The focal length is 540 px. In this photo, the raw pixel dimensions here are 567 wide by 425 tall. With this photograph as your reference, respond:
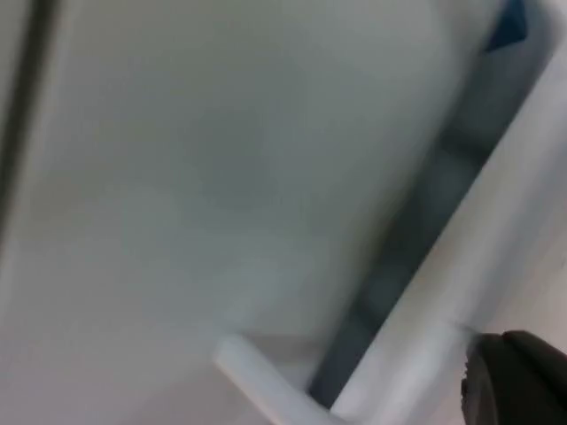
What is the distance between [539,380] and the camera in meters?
0.096

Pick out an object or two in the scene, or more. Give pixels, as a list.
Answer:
- white handle bar (258, 376)

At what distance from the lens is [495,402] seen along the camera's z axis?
9.2cm
